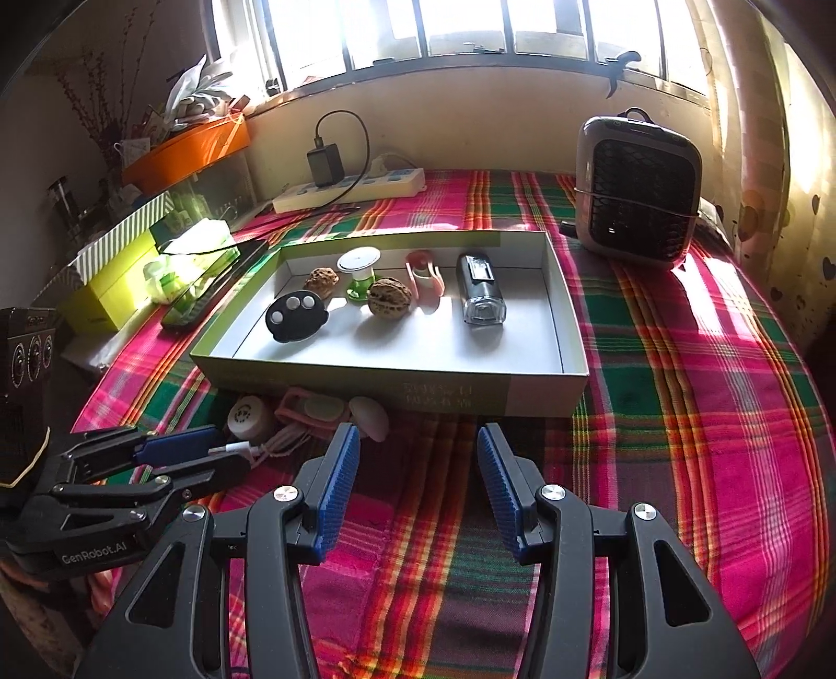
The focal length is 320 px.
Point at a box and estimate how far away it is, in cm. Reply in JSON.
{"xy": [489, 383], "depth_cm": 14.2}
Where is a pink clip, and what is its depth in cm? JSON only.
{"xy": [422, 272], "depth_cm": 24.3}
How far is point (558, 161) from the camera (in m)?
0.436
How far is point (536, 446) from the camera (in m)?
0.149
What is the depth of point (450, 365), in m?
0.193
